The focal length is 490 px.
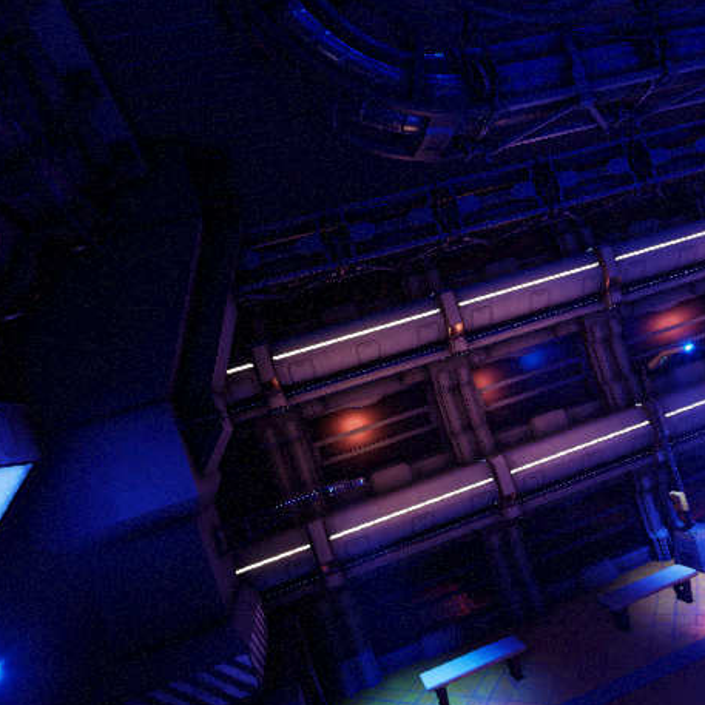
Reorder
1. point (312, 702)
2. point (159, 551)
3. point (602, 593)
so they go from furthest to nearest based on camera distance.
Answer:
point (602, 593) → point (312, 702) → point (159, 551)

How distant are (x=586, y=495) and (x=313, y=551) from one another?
844 cm

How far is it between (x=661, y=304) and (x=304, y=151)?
1187 cm

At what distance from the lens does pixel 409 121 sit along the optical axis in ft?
21.4

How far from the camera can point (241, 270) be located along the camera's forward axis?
404 inches

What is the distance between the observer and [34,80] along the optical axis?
6436 mm

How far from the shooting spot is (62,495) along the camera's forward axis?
27.1ft

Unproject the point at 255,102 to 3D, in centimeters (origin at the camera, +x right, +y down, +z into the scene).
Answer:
(-165, -426, 919)

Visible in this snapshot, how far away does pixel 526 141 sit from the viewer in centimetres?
743

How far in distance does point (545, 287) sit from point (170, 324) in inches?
387

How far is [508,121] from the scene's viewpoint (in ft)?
22.3

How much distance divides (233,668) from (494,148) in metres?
9.29

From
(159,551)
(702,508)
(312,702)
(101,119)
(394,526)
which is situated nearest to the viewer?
(101,119)

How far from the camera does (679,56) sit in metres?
6.97

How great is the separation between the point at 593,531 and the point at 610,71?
12.3m

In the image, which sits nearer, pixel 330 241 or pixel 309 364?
pixel 330 241

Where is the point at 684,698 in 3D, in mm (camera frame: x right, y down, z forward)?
(6279, 6529, 8375)

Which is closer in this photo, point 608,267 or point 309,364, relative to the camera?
point 309,364

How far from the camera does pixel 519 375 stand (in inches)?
570

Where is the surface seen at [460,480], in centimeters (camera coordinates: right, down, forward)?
(287, 342, 1261)

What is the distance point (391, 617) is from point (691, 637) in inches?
282

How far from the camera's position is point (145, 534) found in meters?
8.70

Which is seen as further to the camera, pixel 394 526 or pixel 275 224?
pixel 394 526
